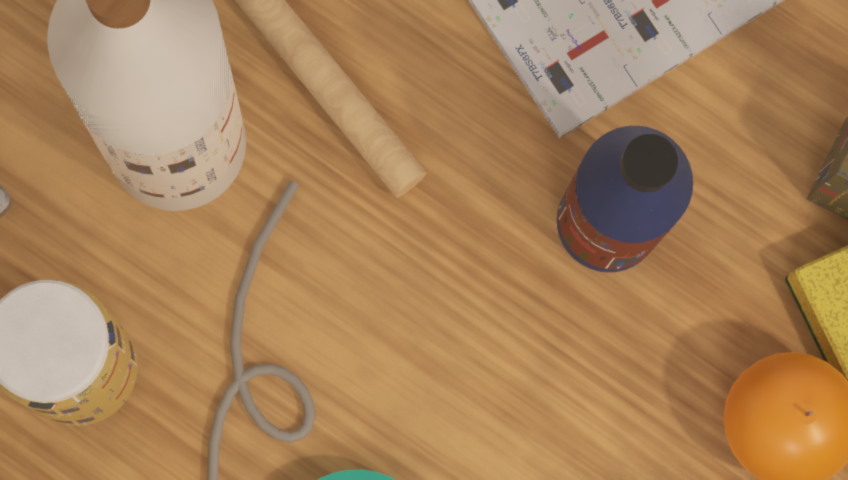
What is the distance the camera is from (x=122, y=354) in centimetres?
107.6

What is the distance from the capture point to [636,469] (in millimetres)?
1159

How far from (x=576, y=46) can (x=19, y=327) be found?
40.0 cm

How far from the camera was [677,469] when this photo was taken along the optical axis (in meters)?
1.159

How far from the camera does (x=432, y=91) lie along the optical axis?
1.198m

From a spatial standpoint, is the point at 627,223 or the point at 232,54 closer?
the point at 627,223

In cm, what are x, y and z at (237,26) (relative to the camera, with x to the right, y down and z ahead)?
(-11.9, -13.7, 120.1)

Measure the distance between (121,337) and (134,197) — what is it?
12.7 cm

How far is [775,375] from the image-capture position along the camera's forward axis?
1.106m

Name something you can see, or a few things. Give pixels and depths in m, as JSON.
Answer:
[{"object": "jar", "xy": [64, 353], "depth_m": 1.023}]

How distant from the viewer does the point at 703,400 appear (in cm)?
116.8

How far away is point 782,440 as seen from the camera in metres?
1.094

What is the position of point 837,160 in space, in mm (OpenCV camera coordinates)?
(252, -48, 1142)

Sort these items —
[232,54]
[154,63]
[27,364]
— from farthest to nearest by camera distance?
[232,54] → [27,364] → [154,63]

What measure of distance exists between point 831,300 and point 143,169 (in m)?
0.425

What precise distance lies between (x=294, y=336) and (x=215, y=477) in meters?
0.099

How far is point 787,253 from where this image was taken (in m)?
1.187

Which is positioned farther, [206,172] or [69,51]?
[206,172]
